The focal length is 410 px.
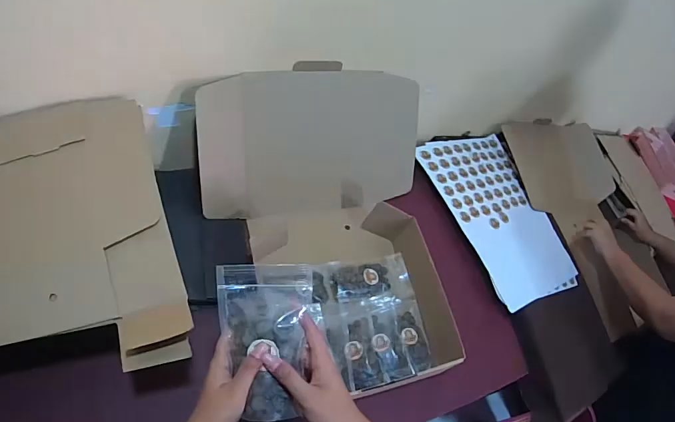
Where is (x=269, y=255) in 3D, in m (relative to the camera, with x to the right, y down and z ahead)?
(-0.131, 0.085, 0.777)

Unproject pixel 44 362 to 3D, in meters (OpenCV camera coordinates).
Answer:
(-0.468, 0.250, 0.507)

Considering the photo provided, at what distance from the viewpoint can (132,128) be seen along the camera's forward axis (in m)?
0.60

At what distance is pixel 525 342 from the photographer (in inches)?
32.60

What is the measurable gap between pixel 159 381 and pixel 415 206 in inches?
26.28

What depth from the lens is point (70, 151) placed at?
1.819ft

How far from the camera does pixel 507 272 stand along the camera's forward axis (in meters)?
0.90

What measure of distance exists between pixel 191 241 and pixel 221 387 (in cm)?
41.9

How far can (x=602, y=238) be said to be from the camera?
0.89 m

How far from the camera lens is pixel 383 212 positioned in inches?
33.44

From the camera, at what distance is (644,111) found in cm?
152.7

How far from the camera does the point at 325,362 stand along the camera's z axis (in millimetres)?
407

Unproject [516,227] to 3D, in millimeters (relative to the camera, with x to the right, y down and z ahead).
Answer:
(470, 39, 995)

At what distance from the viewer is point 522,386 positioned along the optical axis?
821 millimetres

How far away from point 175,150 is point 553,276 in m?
0.95

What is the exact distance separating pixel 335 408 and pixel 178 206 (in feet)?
1.74

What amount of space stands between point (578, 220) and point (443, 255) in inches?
24.12

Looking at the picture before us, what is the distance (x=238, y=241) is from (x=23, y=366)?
471 mm
